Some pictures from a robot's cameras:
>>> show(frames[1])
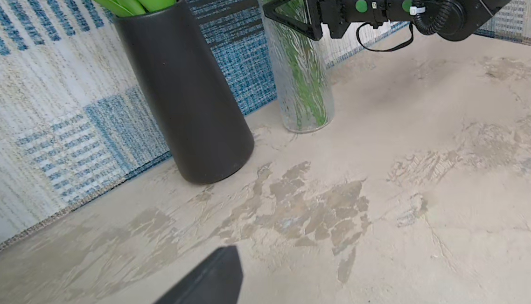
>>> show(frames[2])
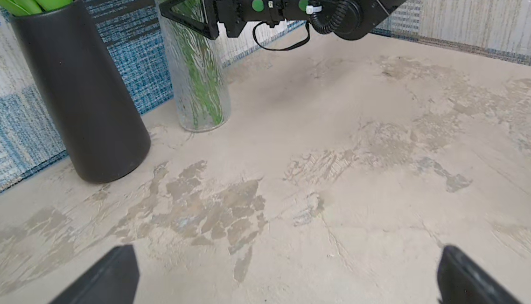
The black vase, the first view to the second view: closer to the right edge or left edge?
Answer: left edge
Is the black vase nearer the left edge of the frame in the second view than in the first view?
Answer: yes
